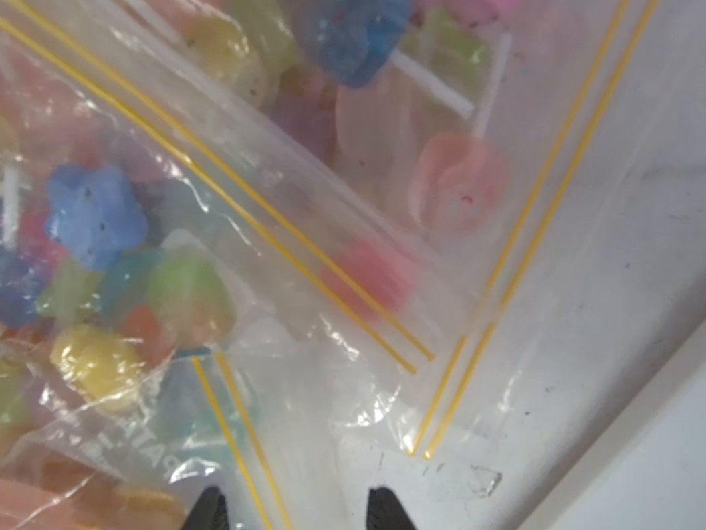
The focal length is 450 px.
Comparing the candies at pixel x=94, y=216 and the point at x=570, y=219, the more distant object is the point at x=570, y=219.
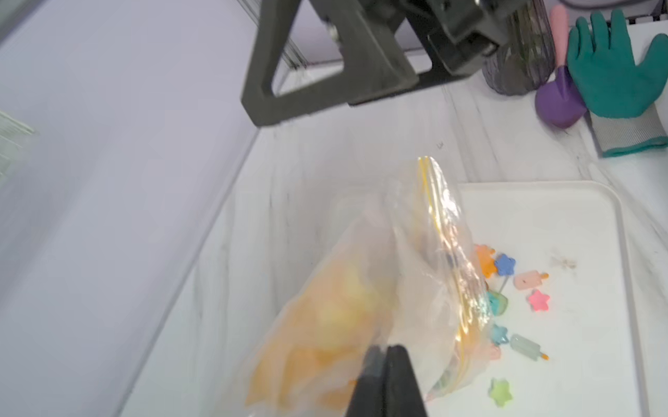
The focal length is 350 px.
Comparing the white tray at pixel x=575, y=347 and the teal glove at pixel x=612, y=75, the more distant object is the teal glove.
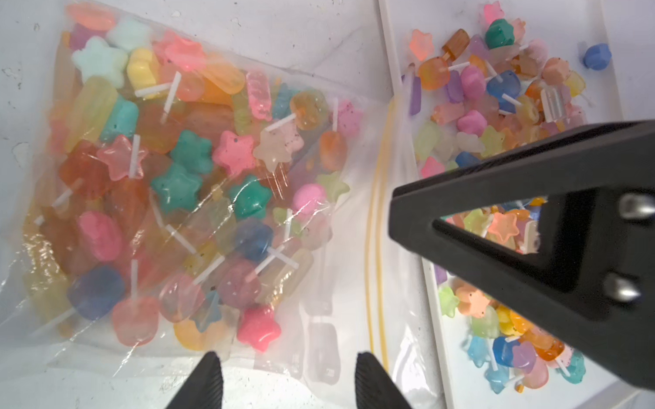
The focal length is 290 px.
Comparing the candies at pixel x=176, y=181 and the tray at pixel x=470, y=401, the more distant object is the tray.
